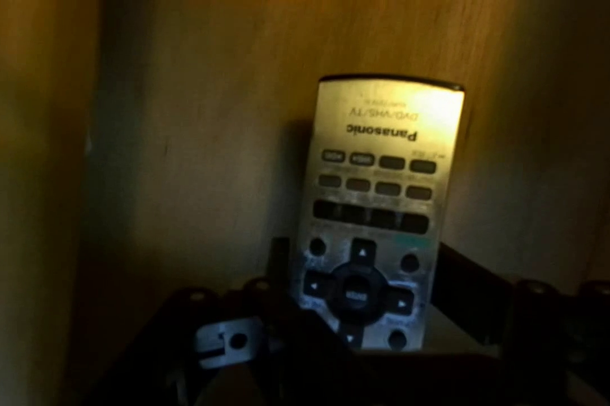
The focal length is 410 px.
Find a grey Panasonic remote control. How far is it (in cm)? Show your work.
Pixel: (385, 116)
Edges: (303, 200), (441, 221)
Apparent size = √((441 - 303)² + (221 - 200)²) = 140 px
Physical size ≈ 4.4 cm
Distance = focal length × physical size / apparent size = 410 × 4.4 / 140 = 12.9 cm
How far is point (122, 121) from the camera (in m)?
0.22
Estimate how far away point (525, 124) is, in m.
0.17
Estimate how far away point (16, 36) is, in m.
0.06
